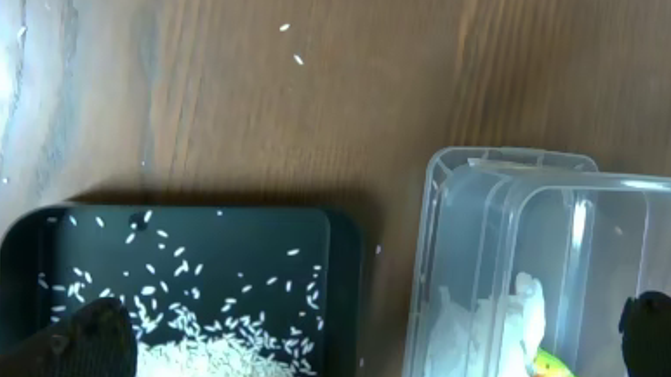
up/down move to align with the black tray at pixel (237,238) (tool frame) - down: 14 centimeters
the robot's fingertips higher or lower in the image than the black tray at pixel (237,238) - lower
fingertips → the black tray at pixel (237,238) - 27 centimeters
